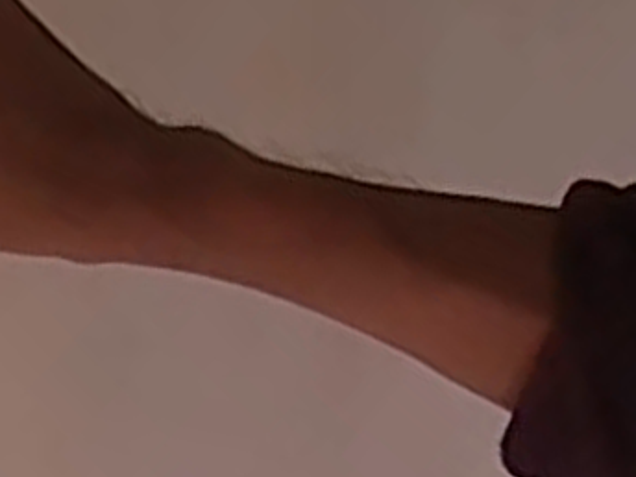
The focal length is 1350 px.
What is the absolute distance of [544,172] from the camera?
25.65 inches

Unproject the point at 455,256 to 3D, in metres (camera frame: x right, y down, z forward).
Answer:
(0.034, 0.005, 0.349)

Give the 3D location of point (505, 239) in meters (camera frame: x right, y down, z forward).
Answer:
(0.047, 0.000, 0.357)

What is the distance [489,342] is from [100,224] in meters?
0.106

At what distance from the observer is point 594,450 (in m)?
0.359

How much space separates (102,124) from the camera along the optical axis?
35.4 cm

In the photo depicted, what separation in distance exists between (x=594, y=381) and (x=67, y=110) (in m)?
0.151

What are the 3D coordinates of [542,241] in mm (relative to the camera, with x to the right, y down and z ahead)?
(57, 1, 357)

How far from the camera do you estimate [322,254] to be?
1.154 feet

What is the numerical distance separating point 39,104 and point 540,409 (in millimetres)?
152

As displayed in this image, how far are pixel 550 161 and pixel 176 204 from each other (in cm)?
33.2

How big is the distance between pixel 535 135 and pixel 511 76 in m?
0.033

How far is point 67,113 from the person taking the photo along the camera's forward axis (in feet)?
1.147

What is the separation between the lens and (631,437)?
1.149 ft

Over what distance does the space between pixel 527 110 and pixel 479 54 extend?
0.116 ft

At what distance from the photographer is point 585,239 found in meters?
0.357

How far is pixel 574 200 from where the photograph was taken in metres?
0.371

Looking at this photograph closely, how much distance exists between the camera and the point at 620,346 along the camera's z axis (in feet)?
1.120
